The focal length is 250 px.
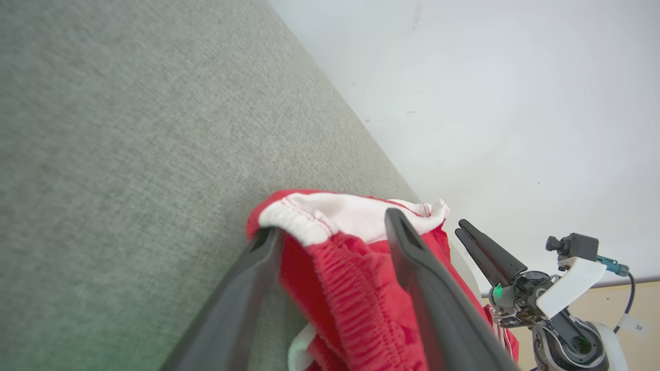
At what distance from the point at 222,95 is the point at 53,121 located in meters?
0.056

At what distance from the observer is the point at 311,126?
0.488 feet

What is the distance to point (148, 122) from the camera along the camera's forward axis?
3.24 inches

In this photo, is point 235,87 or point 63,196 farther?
point 235,87

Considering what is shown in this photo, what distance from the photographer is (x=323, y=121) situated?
16.1cm

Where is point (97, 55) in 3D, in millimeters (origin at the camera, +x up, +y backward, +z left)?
(38, -76, 74)

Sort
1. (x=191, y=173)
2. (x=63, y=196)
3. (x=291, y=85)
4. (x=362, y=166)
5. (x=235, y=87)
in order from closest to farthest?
(x=63, y=196), (x=191, y=173), (x=235, y=87), (x=291, y=85), (x=362, y=166)

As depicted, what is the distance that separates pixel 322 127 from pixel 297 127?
0.023 m

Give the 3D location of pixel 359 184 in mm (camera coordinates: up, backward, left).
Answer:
(-6, -173, -20)

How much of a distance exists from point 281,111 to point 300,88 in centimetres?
2.9

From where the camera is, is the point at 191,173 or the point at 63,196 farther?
the point at 191,173

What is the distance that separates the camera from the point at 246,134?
11.1 cm

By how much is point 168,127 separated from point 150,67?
2.4cm

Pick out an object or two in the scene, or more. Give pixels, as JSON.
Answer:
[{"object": "gathered elastic waistband", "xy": [335, 268]}]

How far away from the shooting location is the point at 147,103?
0.275 ft

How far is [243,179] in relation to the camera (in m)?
0.103

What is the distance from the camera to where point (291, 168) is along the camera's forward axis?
0.412ft

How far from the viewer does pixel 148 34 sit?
0.091 meters
